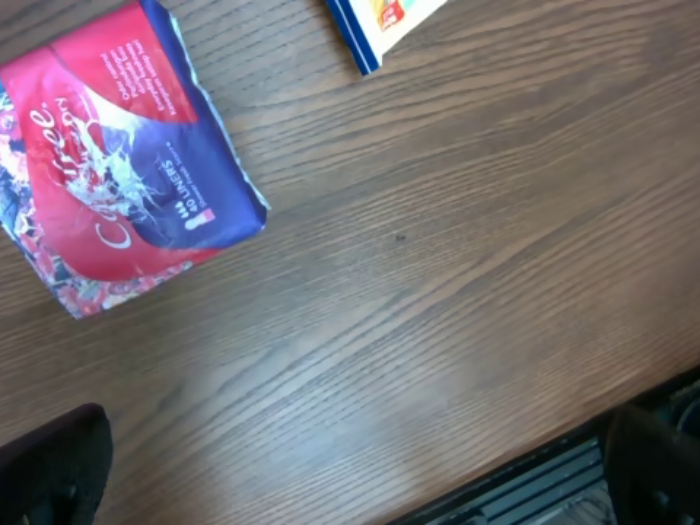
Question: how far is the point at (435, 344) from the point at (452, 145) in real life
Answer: I get 0.157 meters.

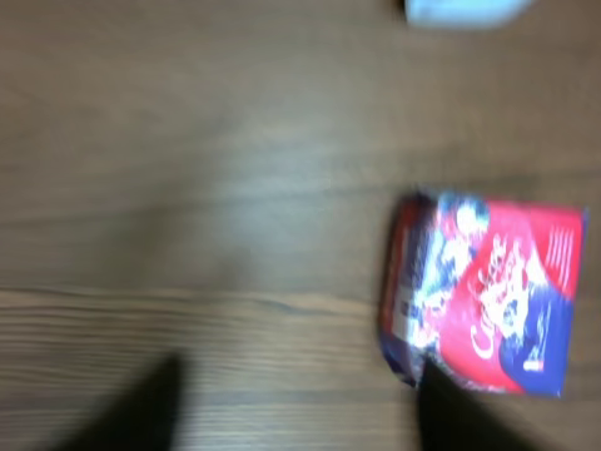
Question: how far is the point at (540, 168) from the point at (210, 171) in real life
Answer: I get 0.262 meters.

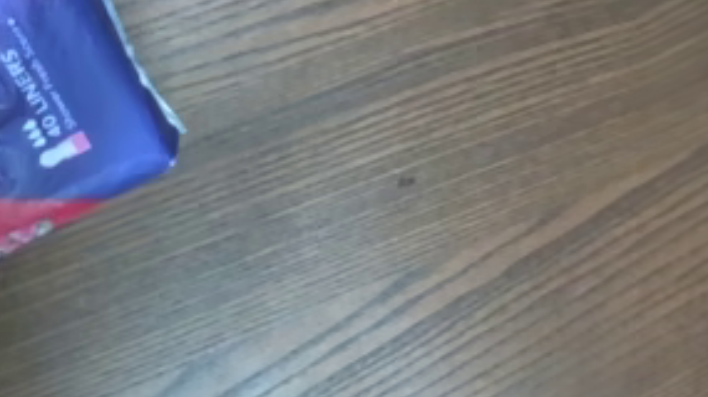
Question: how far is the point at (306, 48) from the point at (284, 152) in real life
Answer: I get 0.043 meters.

